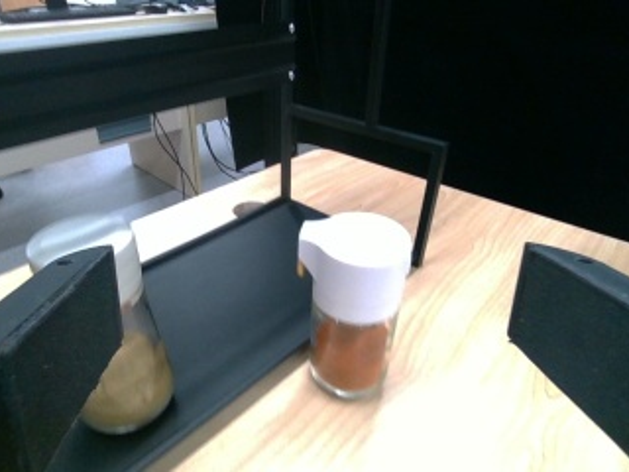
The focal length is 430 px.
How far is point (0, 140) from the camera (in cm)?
26.5
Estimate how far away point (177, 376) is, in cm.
33.3
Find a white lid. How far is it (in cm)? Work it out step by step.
Position in the image: (354, 244)
Endpoints: (355, 213), (355, 323)
Span in the image = 323 − 213 = 110 px
True span ≈ 7.1 cm
Distance from the camera = focal length × true span / span in the image = 430 × 7.1 / 110 = 27.8 cm
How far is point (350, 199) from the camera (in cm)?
60.4
